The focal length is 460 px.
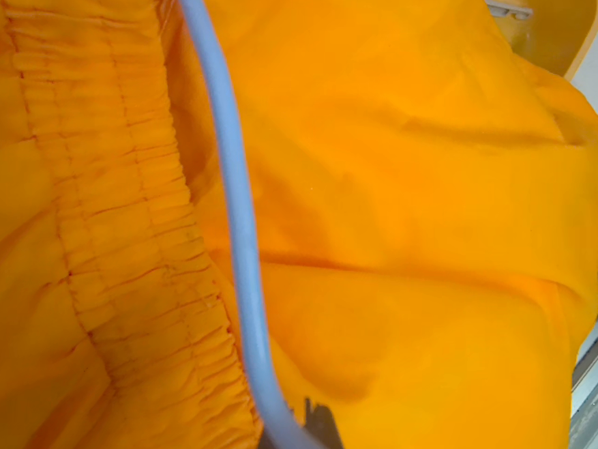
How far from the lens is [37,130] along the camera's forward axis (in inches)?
4.60

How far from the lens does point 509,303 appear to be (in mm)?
169

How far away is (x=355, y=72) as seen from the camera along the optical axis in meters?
0.16

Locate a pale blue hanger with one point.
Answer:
(224, 124)

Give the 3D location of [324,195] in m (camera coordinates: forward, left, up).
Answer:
(0.156, -0.009, 0.010)

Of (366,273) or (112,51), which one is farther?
(366,273)

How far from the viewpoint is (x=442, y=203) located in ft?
0.54

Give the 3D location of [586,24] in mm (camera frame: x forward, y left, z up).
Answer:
(318, -206, 136)

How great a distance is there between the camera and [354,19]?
166 millimetres

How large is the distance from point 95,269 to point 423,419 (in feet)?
0.35

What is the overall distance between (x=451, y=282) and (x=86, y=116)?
0.13m

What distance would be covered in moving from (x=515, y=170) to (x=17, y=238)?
0.17 meters

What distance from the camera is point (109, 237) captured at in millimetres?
126

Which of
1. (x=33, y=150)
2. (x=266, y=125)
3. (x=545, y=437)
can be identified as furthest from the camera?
(x=545, y=437)

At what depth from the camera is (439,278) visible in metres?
0.17

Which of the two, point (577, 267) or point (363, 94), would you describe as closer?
point (363, 94)

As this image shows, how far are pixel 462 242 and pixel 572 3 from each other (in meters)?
0.28

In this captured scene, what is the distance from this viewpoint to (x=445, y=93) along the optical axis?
17.2 cm
